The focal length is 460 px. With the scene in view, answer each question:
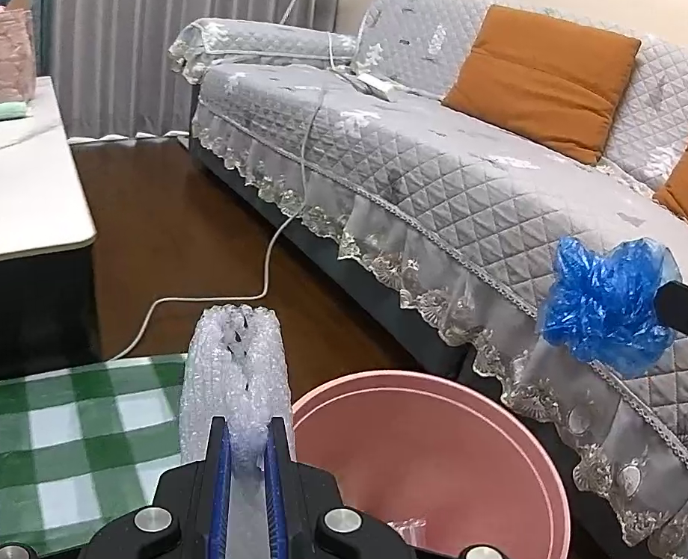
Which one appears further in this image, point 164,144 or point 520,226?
point 164,144

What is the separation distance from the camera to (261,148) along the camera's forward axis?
1148 mm

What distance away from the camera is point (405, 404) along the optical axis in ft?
1.372

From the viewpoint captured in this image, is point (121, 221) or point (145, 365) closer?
point (145, 365)

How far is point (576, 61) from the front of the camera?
100.0 cm

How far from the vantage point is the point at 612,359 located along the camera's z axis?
0.174 m

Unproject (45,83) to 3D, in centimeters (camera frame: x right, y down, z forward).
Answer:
(-68.7, -49.9, 86.7)

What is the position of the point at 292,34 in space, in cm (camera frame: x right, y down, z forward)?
(-15.5, -95.2, 159.9)

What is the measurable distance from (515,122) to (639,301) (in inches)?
42.23

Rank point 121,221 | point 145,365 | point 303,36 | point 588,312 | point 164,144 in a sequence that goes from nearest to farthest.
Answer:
point 588,312, point 145,365, point 121,221, point 303,36, point 164,144

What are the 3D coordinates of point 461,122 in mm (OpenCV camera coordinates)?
(294, -375, 1043)

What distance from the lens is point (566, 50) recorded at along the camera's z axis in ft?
3.348

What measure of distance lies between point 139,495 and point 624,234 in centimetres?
59.6

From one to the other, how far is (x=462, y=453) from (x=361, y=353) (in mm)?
472

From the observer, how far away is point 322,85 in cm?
116.3

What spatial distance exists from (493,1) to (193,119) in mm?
1141

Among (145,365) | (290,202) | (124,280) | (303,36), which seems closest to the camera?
(145,365)

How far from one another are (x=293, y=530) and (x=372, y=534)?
14 millimetres

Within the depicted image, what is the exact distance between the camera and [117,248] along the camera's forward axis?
1.043 m

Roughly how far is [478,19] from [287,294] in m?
1.129

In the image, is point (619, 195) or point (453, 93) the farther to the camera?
point (453, 93)

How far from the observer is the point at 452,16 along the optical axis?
140.8 cm

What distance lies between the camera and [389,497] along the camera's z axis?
0.467 meters
